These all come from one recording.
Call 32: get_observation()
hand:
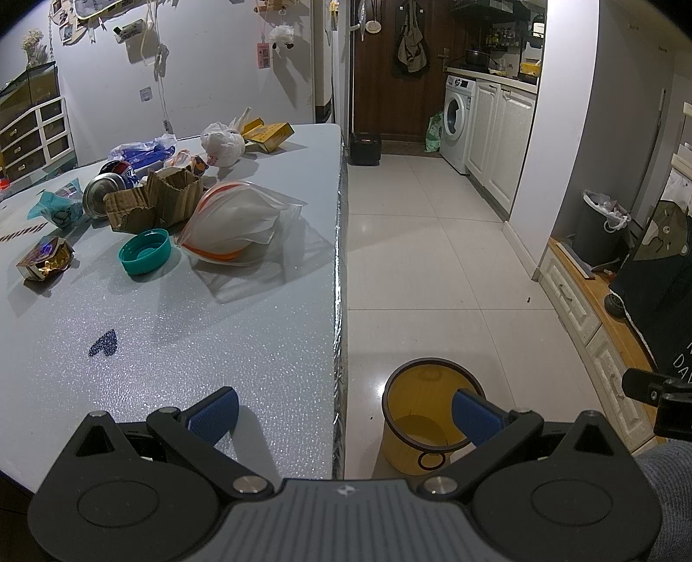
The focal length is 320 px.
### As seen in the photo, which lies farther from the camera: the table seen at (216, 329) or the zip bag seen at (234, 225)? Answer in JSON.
{"estimate": "zip bag"}

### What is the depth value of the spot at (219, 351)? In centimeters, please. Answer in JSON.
{"estimate_cm": 17.5}

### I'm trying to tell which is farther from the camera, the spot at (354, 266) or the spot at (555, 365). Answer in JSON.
{"estimate": "spot at (354, 266)"}

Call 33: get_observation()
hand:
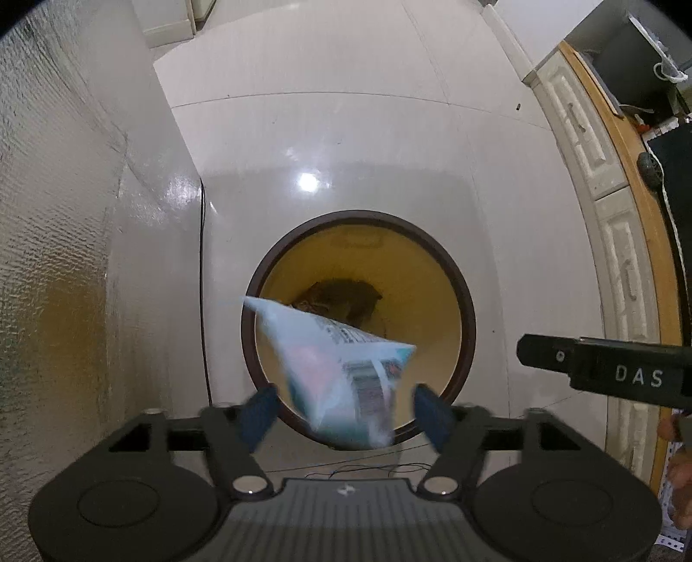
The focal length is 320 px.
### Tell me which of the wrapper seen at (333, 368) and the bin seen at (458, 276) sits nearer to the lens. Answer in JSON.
{"estimate": "wrapper"}

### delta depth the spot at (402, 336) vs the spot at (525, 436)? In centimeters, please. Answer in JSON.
{"estimate_cm": 43.8}

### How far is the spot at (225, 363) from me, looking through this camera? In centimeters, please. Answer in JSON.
{"estimate_cm": 52.7}

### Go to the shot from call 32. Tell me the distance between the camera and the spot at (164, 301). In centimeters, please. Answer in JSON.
{"estimate_cm": 20.7}

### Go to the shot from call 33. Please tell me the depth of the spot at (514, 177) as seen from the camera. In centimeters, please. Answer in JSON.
{"estimate_cm": 68.8}

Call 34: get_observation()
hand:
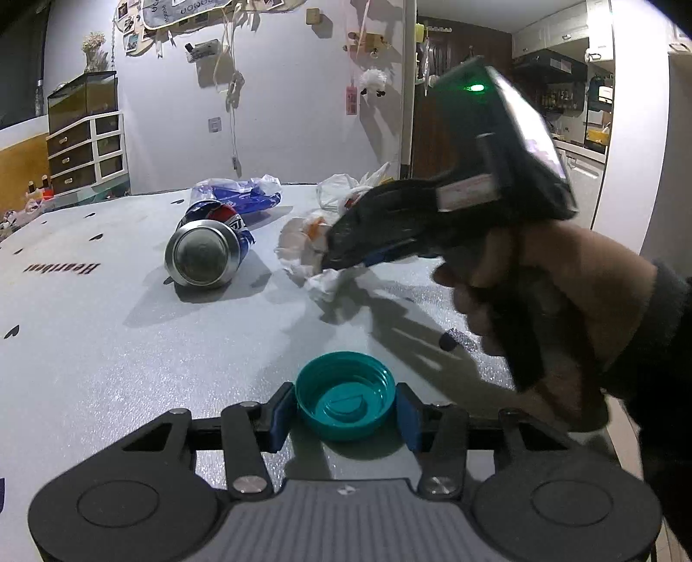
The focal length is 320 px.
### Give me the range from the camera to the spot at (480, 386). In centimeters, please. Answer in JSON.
{"estimate_cm": 17.7}

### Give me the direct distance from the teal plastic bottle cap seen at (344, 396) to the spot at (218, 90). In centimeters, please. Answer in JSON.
{"estimate_cm": 120.1}

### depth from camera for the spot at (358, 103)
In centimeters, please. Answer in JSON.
{"estimate_cm": 88.0}

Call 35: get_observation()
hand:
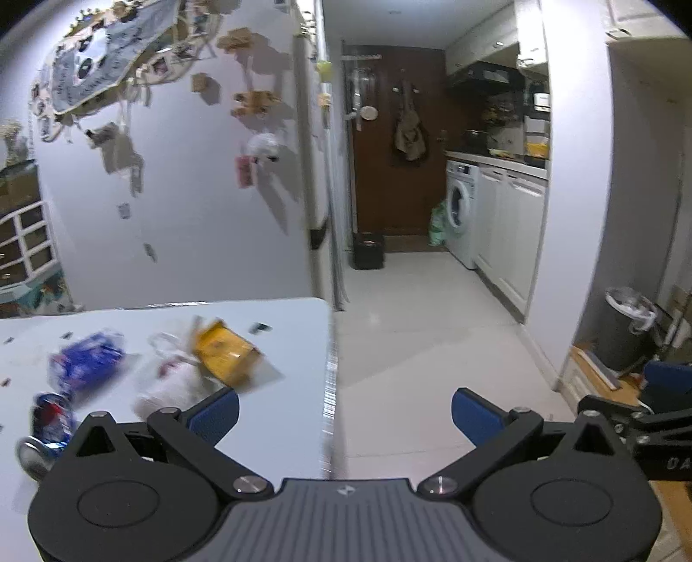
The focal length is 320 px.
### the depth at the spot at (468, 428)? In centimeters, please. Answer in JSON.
{"estimate_cm": 11.7}

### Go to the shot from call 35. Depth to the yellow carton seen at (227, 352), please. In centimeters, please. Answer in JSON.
{"estimate_cm": 34.5}

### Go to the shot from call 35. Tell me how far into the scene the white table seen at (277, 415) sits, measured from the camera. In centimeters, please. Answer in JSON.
{"estimate_cm": 30.5}

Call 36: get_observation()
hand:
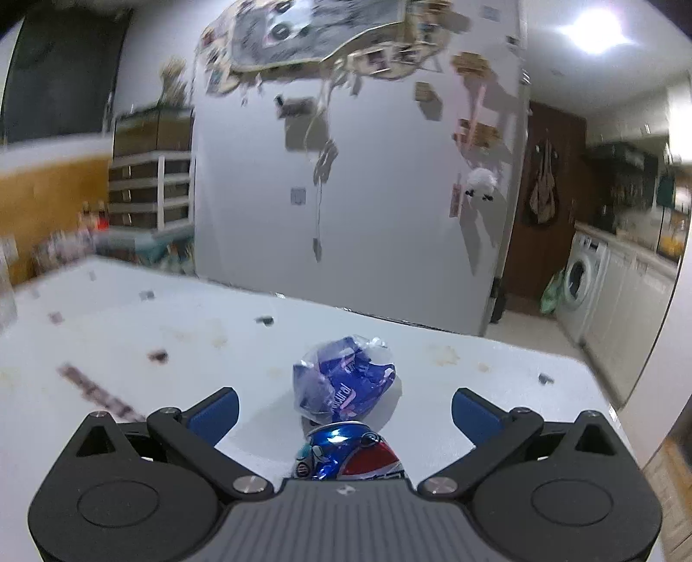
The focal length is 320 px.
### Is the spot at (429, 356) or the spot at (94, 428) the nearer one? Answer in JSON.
{"estimate": "spot at (94, 428)"}

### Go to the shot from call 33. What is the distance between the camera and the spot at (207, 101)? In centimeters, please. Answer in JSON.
{"estimate_cm": 56.4}

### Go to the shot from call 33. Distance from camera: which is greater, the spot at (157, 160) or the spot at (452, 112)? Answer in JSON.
{"estimate": "spot at (452, 112)"}

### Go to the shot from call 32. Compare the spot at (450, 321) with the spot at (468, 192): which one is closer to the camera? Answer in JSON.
{"estimate": "spot at (450, 321)"}

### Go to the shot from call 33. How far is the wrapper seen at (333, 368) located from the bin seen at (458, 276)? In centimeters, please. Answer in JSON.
{"estimate_cm": 25.7}

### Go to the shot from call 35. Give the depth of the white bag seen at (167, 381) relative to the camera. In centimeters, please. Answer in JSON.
{"estimate_cm": 28.1}

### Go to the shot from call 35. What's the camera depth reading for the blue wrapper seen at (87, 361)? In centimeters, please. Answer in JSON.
{"estimate_cm": 34.1}

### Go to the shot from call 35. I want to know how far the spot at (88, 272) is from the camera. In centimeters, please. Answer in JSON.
{"estimate_cm": 103.5}

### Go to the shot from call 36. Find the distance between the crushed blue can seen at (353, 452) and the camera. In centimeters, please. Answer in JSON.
{"estimate_cm": 21.6}

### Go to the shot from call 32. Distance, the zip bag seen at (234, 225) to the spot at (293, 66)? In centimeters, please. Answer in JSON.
{"estimate_cm": 102.6}

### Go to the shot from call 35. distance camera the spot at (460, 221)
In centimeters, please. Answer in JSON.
{"estimate_cm": 239.0}

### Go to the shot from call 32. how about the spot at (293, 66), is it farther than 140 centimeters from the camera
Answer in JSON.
{"estimate": false}

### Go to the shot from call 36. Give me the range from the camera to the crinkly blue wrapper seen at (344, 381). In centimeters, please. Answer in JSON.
{"estimate_cm": 30.8}

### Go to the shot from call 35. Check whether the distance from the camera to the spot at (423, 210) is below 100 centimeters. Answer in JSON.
{"estimate": false}

